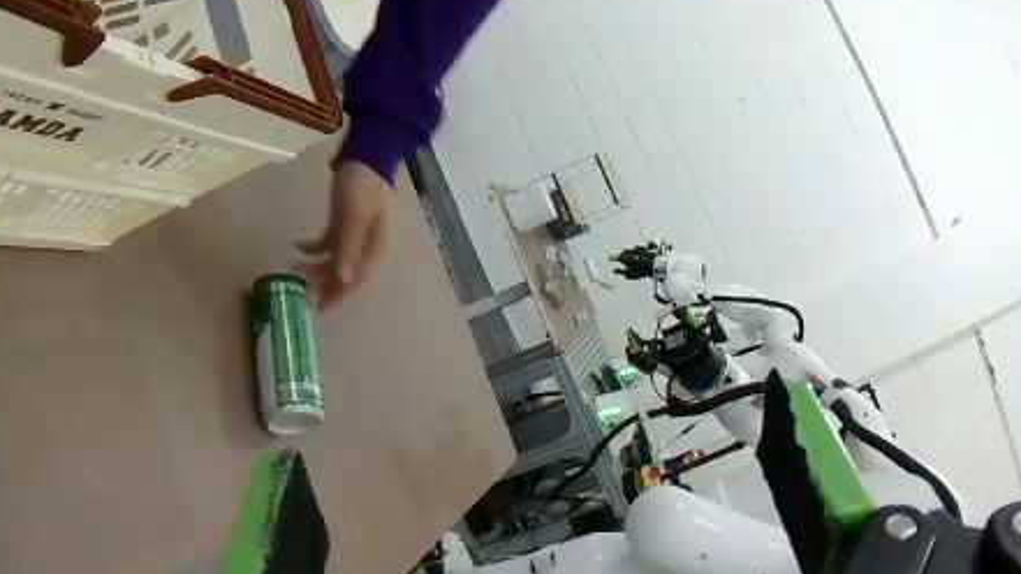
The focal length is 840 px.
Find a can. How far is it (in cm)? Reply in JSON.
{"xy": [283, 315], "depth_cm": 67.1}
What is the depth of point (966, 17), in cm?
399.6
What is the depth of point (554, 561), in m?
1.053
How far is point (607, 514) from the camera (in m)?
2.756
